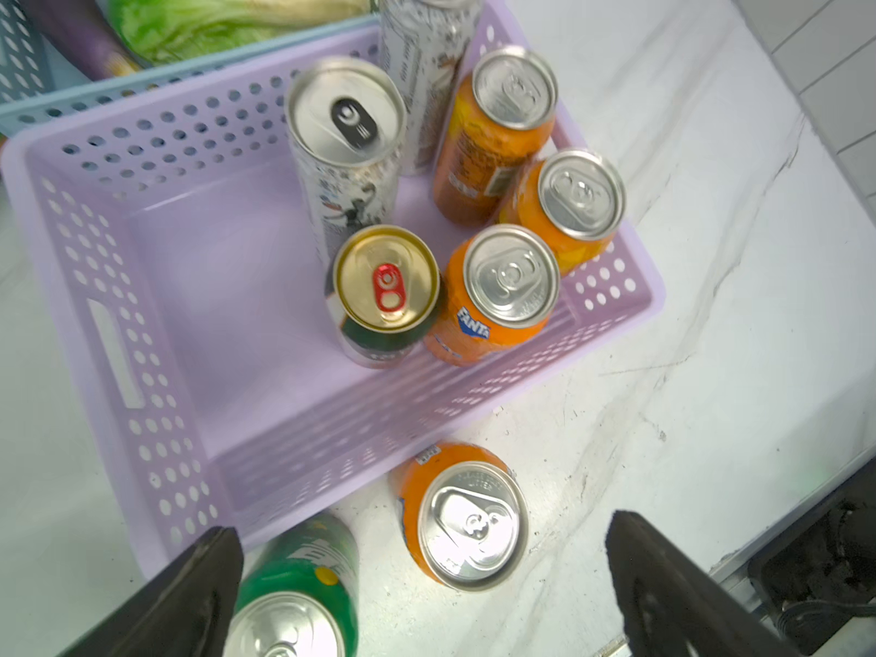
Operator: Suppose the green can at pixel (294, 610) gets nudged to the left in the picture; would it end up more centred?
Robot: No.
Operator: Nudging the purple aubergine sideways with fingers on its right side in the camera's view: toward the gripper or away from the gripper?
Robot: Away from the gripper.
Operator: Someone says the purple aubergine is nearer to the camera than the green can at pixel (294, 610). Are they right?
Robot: No.
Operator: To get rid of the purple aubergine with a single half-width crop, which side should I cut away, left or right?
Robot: Left.
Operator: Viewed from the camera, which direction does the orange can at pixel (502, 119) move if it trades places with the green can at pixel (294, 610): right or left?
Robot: Left.
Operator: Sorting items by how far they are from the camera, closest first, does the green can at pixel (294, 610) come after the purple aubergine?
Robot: No.
